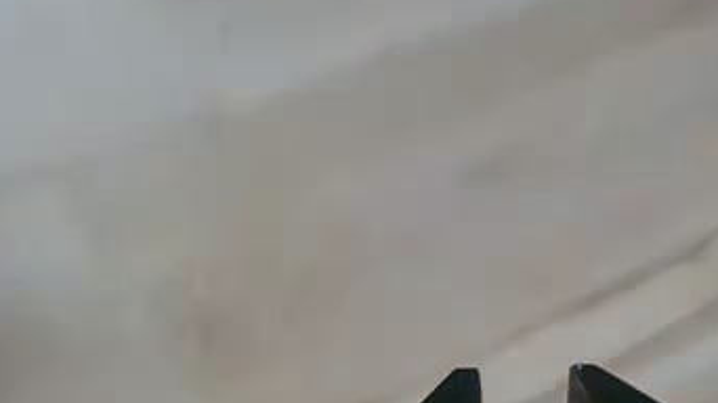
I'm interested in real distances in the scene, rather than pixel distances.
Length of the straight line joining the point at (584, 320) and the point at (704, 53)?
19.4 centimetres

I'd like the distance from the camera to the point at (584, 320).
43.4 centimetres

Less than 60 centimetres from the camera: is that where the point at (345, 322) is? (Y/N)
Y

